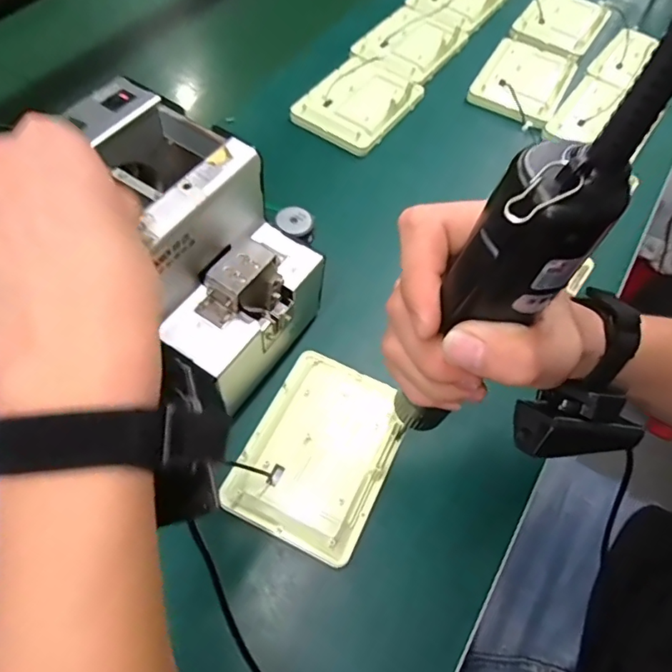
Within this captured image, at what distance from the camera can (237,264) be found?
1.121 ft

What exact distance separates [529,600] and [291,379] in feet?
1.01

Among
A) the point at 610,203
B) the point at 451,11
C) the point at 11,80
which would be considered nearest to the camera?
the point at 610,203

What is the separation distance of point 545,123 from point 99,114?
0.47 metres

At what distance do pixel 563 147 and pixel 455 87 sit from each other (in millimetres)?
509

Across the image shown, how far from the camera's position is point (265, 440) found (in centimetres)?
37.4

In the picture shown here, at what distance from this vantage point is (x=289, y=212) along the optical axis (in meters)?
0.47

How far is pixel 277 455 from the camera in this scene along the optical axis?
369 millimetres

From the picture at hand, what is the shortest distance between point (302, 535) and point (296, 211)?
27.6cm

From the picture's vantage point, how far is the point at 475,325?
0.20 metres

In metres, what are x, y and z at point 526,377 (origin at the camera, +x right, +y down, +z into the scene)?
(0.071, 0.016, 0.193)

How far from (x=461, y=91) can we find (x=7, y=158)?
1.748 ft

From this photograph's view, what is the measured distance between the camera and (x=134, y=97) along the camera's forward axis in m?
0.35

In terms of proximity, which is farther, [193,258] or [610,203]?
[193,258]

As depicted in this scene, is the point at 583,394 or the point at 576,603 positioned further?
the point at 576,603

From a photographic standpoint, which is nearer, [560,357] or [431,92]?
[560,357]

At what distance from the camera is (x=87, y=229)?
20.7 centimetres

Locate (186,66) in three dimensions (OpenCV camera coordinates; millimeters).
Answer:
(-213, -384, 741)

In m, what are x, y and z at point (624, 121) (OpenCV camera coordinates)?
(0.080, -0.060, 0.144)

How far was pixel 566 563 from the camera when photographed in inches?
18.99

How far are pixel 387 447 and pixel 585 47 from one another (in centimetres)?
59.3

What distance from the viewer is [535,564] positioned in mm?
497

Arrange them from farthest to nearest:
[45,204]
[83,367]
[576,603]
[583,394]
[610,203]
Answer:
1. [576,603]
2. [583,394]
3. [45,204]
4. [83,367]
5. [610,203]
